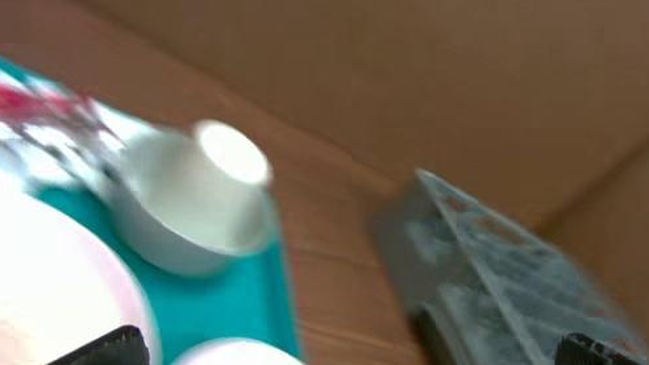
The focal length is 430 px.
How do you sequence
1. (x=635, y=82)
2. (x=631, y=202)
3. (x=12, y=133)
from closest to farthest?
1. (x=12, y=133)
2. (x=635, y=82)
3. (x=631, y=202)

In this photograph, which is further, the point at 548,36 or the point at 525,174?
the point at 525,174

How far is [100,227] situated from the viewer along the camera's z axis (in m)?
0.294

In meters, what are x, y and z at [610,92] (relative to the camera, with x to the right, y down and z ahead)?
(0.542, -0.170, 0.777)

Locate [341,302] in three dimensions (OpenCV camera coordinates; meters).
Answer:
(0.017, 0.116, 0.412)

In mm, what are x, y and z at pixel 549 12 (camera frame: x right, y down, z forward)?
(345, -260, 638)

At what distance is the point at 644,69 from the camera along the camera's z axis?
0.755 metres

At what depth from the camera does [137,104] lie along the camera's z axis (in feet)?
1.445

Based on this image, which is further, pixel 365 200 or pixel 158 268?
pixel 365 200

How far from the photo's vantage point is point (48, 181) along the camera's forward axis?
0.913 ft

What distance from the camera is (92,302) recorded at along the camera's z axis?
9.74 inches

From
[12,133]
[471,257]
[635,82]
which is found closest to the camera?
[12,133]

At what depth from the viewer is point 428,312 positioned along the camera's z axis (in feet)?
1.485

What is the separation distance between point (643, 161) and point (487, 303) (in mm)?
762

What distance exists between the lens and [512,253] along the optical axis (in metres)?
0.712

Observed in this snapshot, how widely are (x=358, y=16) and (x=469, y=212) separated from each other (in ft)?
1.058

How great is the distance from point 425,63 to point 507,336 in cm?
42.4

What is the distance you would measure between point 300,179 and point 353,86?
19.4cm

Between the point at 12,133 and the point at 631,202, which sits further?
the point at 631,202

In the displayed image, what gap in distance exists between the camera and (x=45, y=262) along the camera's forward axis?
246mm

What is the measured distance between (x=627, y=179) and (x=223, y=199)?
0.986 metres

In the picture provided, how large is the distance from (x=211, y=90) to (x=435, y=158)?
0.427m

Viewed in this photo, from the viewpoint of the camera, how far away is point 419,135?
2.448 ft
